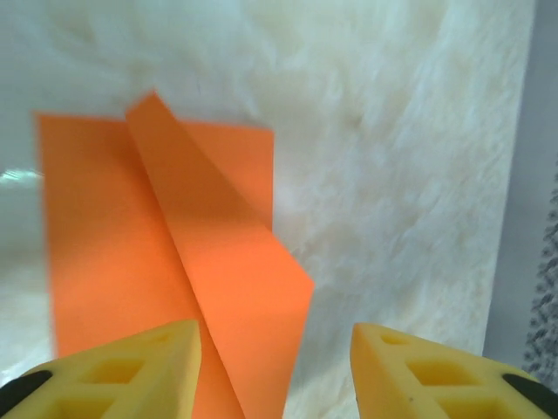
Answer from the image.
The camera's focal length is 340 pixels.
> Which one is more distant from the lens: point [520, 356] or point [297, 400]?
Point [520, 356]
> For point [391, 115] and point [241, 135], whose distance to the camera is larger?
Point [391, 115]
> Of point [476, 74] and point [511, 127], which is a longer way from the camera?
Point [511, 127]
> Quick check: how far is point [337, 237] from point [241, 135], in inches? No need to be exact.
About 4 inches
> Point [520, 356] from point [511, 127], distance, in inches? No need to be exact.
About 15 inches
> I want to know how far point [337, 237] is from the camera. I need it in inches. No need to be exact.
About 8 inches
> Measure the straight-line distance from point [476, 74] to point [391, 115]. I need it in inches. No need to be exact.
About 7 inches
